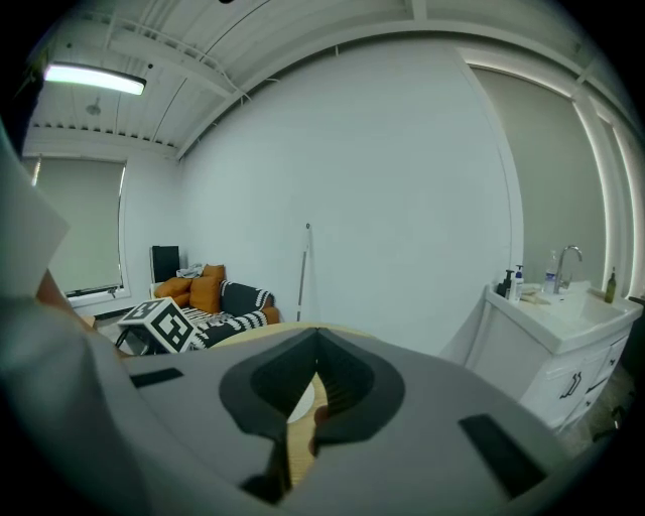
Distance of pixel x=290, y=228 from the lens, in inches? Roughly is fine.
It's 38 in away.
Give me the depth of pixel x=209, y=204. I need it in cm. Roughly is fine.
Around 145 cm.
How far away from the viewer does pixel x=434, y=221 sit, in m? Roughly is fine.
Roughly 0.62 m.
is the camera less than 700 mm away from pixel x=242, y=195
Nope
